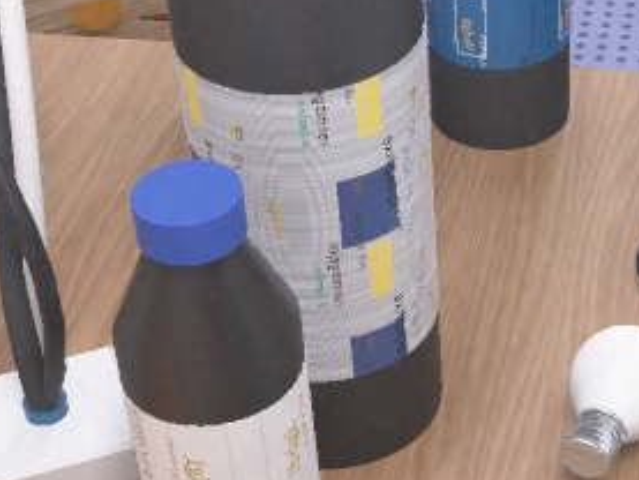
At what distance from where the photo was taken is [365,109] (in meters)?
0.497

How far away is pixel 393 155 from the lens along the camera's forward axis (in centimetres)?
51.3

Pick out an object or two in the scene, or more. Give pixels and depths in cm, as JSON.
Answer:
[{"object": "bottle", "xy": [220, 409], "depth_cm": 46.9}]

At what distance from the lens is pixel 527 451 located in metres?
0.579

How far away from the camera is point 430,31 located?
2.322 ft

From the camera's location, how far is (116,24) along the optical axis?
85.09 inches
